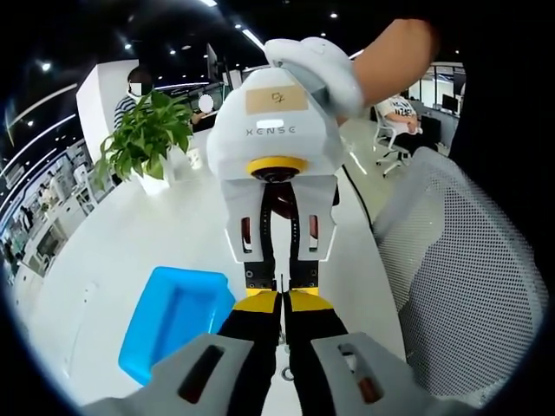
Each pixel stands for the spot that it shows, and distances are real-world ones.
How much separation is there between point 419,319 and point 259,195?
0.25 metres

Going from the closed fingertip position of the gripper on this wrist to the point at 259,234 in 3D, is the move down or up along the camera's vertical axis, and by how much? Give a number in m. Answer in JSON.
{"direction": "up", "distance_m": 0.040}

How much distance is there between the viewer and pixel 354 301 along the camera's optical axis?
0.644ft

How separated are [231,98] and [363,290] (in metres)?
0.24

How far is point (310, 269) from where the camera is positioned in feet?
0.43

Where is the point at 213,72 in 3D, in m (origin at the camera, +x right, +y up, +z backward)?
(-0.618, 1.260, -1.257)

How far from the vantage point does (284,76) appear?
0.07 metres

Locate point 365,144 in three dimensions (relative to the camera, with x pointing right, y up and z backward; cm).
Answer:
(147.9, 113.3, -282.4)

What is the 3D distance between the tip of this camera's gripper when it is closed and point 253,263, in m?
0.04

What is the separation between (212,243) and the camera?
1.035 ft

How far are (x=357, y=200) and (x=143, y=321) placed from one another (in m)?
0.43

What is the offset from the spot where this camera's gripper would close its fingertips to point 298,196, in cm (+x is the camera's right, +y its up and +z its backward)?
(0.9, 6.8, -1.5)

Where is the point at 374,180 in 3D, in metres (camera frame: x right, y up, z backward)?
(1.073, 0.327, -1.901)

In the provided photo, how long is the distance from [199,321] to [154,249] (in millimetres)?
212

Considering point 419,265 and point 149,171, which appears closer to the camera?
point 419,265

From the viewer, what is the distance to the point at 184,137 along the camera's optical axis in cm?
50.7

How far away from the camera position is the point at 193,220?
0.38 metres

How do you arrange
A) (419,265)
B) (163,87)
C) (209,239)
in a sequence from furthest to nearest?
1. (163,87)
2. (209,239)
3. (419,265)

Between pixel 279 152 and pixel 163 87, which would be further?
pixel 163 87

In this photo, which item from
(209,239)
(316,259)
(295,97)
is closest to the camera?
(295,97)

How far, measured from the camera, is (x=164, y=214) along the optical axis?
420 millimetres

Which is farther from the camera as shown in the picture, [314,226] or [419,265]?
[419,265]

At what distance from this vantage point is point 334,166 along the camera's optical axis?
0.302 feet

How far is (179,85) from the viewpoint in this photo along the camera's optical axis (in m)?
3.47

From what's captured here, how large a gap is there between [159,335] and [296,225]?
24.5 cm

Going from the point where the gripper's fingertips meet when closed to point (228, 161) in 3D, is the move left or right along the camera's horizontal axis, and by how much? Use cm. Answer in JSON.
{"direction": "left", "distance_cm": 2.6}

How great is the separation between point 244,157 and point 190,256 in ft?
0.94
